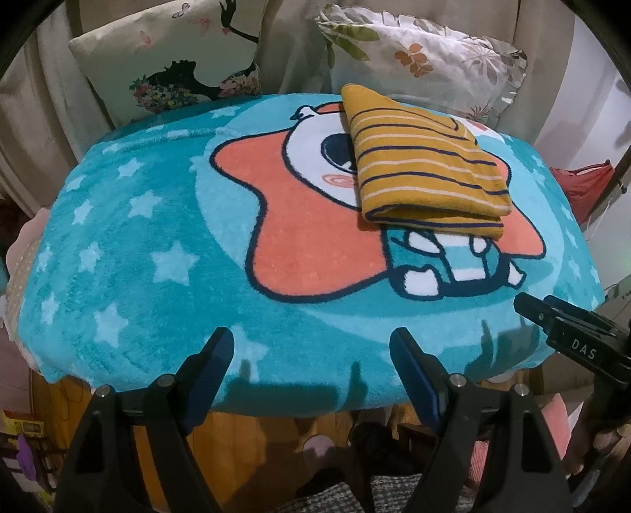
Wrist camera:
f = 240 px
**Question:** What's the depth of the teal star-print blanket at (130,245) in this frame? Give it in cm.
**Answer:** 23.2 cm

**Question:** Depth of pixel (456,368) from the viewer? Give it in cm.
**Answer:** 18.6 cm

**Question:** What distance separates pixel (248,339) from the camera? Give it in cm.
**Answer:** 19.4 cm

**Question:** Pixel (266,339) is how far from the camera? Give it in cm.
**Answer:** 19.5 cm

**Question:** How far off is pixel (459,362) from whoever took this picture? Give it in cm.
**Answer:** 18.9 cm

